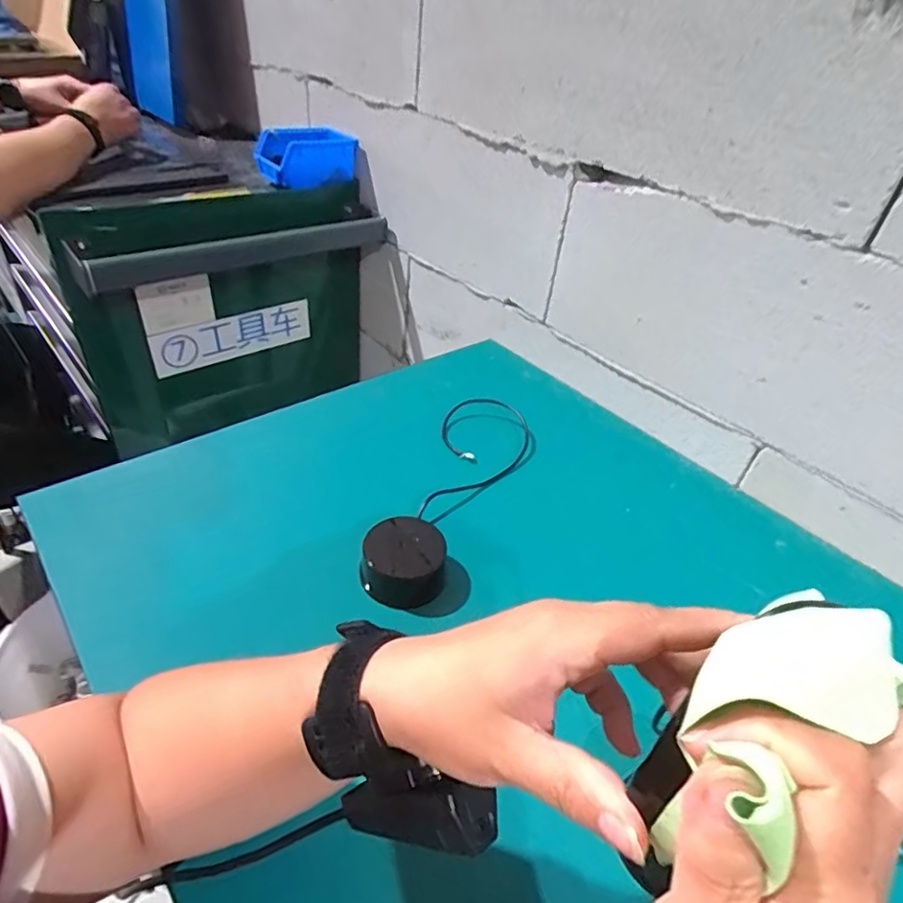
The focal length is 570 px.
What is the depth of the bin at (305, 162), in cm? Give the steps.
Edge pixels: (253, 155), (357, 155)
Physical size ≈ 16.0 cm
Size in the image = 357 - 253 = 104 px
Depth = focal length · physical size / size in the image = 570 · 16.0 / 104 = 87.7 cm
